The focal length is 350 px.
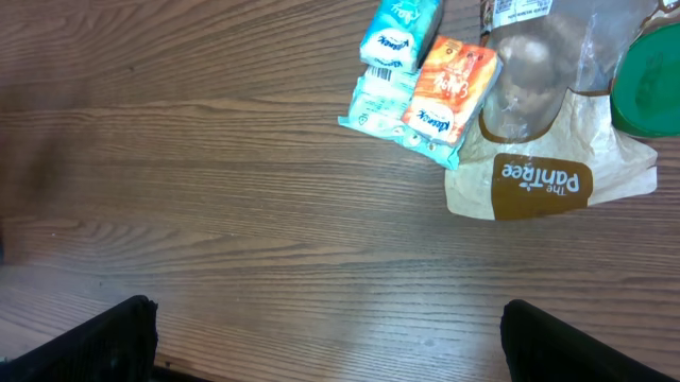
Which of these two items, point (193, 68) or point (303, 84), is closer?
point (303, 84)

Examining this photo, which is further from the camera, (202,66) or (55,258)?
(55,258)

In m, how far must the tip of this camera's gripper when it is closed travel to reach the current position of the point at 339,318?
0.311

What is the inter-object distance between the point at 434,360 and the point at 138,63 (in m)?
0.493

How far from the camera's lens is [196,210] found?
43.2 cm

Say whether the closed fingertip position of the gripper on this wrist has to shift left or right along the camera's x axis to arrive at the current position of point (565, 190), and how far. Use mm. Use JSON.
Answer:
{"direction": "right", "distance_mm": 164}

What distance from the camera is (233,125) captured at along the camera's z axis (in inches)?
15.68

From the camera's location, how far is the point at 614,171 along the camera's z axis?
0.744 feet

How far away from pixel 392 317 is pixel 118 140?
417 millimetres

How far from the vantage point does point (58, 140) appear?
0.498 m

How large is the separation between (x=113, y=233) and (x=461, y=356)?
47.7 cm

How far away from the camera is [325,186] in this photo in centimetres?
37.0

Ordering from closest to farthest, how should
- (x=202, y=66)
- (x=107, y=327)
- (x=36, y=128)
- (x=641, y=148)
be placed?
(x=107, y=327)
(x=641, y=148)
(x=202, y=66)
(x=36, y=128)

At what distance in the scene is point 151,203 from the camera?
1.493 ft

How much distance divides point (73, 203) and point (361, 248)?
441 mm

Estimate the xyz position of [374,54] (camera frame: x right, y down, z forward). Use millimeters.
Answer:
(32, -114, 291)

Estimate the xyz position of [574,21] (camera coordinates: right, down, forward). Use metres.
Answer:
(0.155, -0.110, 0.223)

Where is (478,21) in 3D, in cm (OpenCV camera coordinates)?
(12.5, -14.9, 30.3)

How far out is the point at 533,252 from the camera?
0.312 m

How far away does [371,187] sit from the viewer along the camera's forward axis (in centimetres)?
35.4

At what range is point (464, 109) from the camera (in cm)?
25.8

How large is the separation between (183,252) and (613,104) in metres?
0.461

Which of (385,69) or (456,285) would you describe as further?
(456,285)

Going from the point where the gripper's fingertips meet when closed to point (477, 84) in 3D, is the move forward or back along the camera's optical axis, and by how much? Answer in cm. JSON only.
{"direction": "forward", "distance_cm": 15.8}

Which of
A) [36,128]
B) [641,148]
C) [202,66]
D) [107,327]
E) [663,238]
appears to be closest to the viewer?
[107,327]

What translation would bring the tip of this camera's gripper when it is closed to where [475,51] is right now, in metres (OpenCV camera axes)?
(0.103, -0.137, 0.159)

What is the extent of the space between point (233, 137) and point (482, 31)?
10.95 inches
